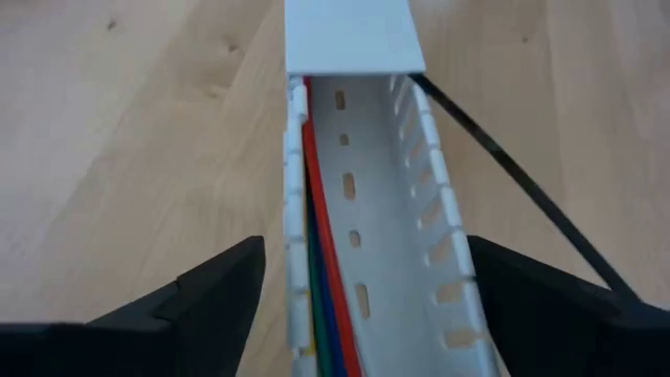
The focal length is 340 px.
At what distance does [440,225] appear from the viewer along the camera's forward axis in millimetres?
106

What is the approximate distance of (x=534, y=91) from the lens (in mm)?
185

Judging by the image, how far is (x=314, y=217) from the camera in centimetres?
11.5

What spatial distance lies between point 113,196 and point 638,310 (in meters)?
0.17

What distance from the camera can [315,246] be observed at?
111 mm

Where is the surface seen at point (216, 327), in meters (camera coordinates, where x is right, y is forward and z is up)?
(-0.026, 0.073, -0.029)

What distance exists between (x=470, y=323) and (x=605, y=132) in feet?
0.50

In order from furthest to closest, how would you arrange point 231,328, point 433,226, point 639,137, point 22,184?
point 639,137
point 22,184
point 433,226
point 231,328

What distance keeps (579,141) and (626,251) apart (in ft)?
0.19

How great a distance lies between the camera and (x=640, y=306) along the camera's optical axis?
0.06 m

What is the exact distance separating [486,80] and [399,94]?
0.276ft

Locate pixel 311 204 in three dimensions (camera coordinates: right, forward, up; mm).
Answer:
(-9, 116, -4)

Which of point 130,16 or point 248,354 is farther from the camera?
point 130,16

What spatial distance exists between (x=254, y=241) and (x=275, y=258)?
1.43 inches

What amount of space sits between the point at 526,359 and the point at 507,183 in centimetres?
9.7

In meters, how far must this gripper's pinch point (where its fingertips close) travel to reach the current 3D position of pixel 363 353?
0.04

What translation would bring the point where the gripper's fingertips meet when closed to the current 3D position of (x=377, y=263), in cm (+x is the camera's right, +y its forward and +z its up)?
(0.5, 2.2, -0.9)

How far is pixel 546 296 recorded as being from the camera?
7.1cm

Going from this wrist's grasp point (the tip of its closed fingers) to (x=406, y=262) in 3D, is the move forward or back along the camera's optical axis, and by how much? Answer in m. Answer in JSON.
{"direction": "forward", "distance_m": 0.022}

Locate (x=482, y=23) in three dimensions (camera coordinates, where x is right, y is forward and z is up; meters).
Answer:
(0.089, 0.208, 0.104)

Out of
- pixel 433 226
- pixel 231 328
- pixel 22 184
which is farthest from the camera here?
pixel 22 184

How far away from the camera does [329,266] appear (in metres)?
0.11

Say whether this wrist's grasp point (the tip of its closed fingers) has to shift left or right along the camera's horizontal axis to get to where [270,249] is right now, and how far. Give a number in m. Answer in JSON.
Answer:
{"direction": "left", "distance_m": 0.037}

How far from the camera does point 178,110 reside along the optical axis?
0.16m

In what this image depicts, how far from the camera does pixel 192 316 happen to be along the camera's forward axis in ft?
0.21

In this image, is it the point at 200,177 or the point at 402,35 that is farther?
the point at 200,177

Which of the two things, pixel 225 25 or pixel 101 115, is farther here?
pixel 225 25
